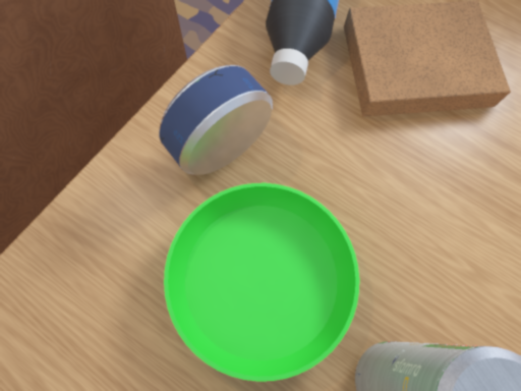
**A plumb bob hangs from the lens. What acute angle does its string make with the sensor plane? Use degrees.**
71°.

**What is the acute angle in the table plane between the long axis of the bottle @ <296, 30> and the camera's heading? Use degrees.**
8°.

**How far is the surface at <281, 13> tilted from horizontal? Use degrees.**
46°.

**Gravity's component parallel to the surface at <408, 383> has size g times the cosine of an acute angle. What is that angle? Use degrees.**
0°.

